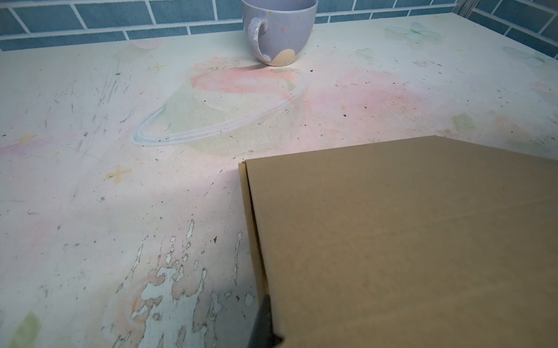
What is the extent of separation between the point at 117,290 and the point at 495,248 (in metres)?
0.243

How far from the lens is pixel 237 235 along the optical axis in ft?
0.587

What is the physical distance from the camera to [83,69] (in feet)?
1.061

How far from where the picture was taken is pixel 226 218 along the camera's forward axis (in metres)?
0.187

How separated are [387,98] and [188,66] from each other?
33.7cm

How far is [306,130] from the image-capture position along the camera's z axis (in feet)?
0.852

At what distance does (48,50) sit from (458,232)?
62.0cm

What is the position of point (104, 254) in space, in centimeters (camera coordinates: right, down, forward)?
(-14.2, 5.1, 16.7)

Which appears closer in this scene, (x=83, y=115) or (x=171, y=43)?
(x=83, y=115)

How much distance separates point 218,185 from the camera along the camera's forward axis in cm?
20.8

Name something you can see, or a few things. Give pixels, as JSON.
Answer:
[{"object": "cardboard", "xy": [408, 241]}]

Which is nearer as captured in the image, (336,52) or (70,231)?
(70,231)

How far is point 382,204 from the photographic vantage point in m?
0.129

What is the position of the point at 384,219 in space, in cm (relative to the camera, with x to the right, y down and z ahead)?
(6.8, 1.6, 11.7)

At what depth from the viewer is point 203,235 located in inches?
6.99

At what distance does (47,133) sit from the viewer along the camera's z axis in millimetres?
242

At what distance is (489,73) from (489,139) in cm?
20.7

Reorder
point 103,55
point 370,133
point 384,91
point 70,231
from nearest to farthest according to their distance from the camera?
point 70,231
point 370,133
point 384,91
point 103,55
